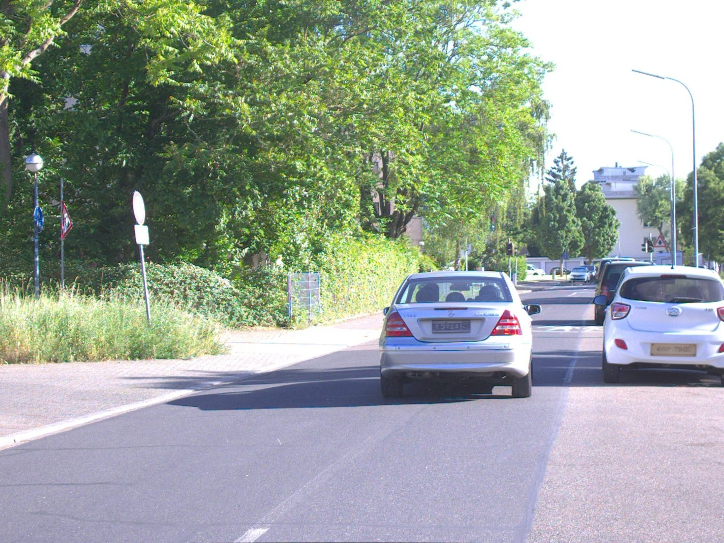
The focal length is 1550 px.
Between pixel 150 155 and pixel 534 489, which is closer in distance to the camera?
pixel 534 489

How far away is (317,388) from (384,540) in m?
12.4

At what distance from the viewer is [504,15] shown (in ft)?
193

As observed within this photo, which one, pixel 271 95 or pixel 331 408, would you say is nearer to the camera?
pixel 331 408

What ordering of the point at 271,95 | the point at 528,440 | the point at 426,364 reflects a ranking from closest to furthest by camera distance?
the point at 528,440 < the point at 426,364 < the point at 271,95

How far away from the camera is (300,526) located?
9052mm

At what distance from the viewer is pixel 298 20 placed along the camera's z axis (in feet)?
120

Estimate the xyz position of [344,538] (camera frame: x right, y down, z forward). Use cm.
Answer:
(-10, 149, 873)

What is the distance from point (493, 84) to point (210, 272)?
84.0 feet

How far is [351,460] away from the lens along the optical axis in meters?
12.2

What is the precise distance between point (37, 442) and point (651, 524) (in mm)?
7173

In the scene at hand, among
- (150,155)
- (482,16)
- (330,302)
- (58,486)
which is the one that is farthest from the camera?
(482,16)

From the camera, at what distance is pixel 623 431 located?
14.4m

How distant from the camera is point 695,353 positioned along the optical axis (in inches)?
753

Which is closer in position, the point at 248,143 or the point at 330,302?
the point at 248,143

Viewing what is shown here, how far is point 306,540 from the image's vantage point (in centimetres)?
864

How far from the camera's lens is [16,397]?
20184 millimetres

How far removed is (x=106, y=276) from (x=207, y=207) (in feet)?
9.57

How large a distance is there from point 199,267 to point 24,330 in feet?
36.0

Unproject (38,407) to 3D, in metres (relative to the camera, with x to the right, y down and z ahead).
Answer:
(-3.94, 1.65, 18.83)

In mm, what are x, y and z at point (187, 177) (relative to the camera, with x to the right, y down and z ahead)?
(-4059, -2174, 36006)

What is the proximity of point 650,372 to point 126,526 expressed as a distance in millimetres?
11581

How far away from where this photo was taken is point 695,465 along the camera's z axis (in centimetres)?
1179
